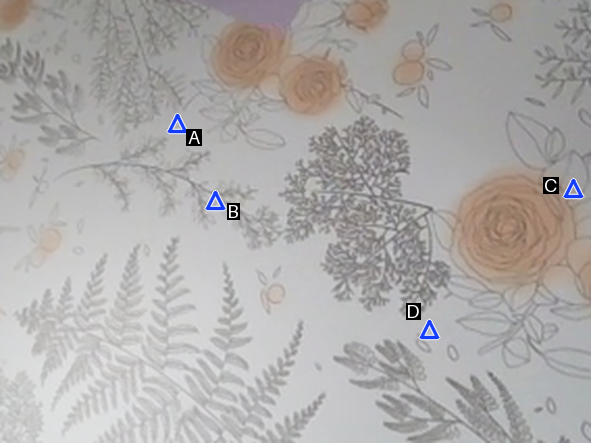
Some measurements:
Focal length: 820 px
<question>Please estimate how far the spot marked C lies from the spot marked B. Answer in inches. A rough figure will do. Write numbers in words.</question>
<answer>Six inches.</answer>
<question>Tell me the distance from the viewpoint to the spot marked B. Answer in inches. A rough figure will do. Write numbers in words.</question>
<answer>Fourteen inches.</answer>
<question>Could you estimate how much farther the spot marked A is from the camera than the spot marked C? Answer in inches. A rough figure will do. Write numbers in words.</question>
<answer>Three inches.</answer>
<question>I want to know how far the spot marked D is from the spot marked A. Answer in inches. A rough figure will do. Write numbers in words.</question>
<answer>Six inches.</answer>
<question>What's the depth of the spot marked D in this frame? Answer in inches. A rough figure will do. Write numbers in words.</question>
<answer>Eleven inches.</answer>
